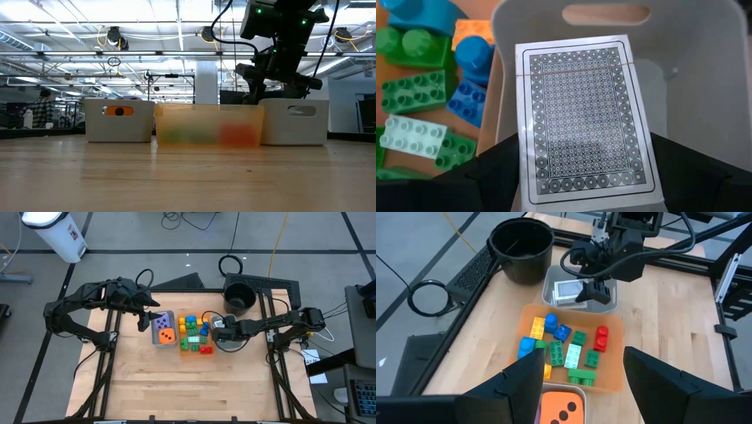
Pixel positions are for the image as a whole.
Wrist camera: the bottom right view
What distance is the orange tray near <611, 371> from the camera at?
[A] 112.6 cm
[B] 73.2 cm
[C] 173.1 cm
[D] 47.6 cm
D
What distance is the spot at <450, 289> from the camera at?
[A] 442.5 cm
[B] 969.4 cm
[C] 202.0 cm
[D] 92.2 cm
D
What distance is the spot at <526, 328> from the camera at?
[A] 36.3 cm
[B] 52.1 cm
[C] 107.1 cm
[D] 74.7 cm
B
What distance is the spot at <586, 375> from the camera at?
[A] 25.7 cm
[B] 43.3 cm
B
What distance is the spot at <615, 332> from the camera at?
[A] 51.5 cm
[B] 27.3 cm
A
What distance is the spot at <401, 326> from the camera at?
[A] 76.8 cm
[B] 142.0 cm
B
